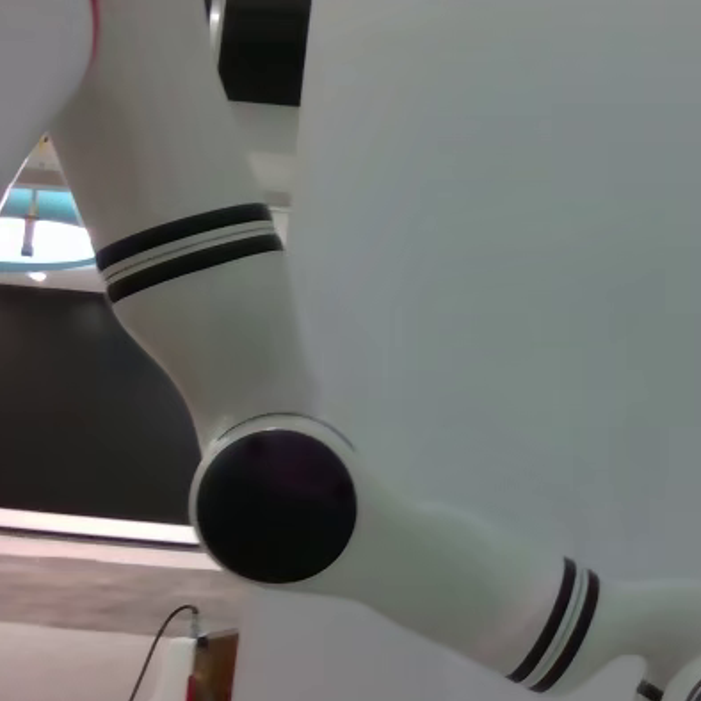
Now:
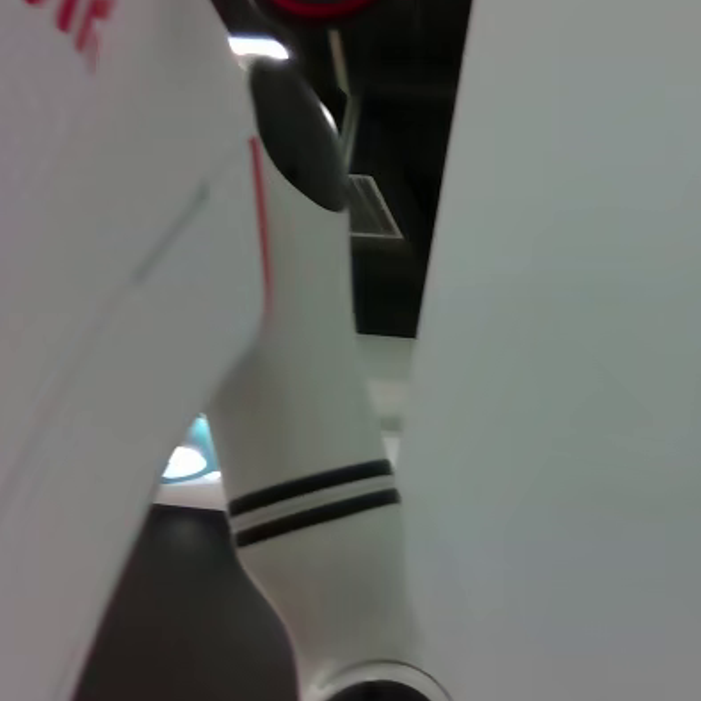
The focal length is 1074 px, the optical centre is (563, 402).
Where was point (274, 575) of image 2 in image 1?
[154, 329]
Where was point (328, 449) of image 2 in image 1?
[196, 193]
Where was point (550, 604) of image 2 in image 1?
[456, 363]
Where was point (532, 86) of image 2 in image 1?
out of view
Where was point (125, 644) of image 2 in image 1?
[38, 435]
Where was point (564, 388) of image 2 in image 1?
[460, 141]
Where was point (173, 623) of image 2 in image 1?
[86, 412]
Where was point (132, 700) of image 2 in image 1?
[53, 488]
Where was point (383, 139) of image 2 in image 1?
out of view
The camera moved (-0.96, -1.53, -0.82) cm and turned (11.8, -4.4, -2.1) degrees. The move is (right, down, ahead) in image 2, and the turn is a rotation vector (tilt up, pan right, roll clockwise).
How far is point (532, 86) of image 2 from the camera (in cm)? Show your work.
Match in image 1: out of view, so can't triangulate
Depth ≈ 85.9 cm
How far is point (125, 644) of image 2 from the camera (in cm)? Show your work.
Match in image 1: (38, 435)
Lens distortion: too large to triangulate
Depth ≈ 452.4 cm
